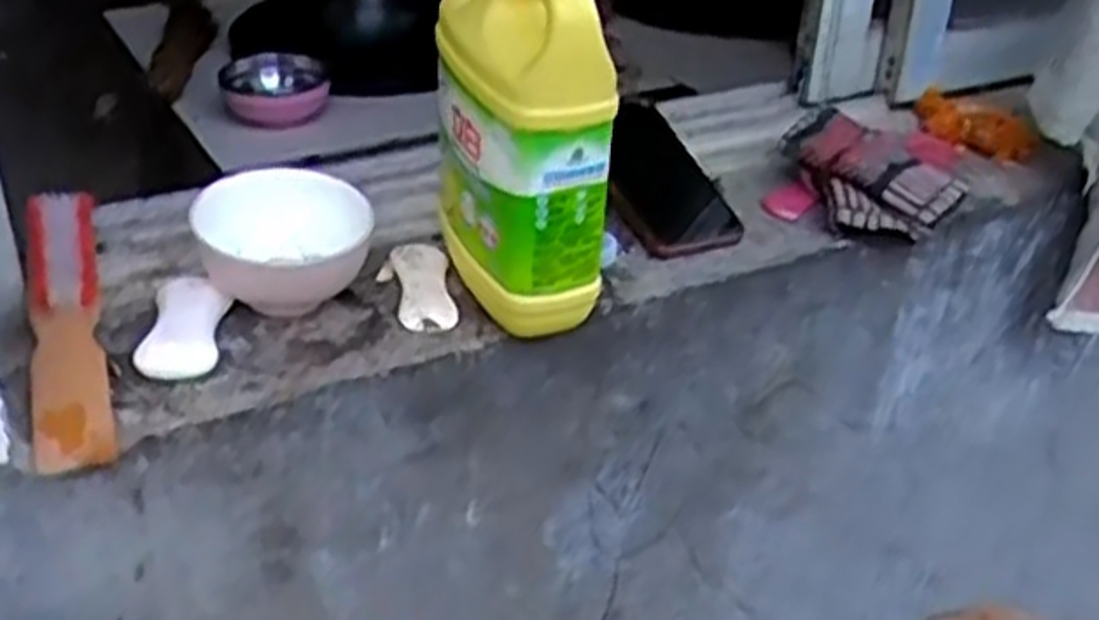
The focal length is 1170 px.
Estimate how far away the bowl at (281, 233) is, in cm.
75.8
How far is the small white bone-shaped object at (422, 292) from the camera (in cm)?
76.4
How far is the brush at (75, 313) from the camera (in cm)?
67.1
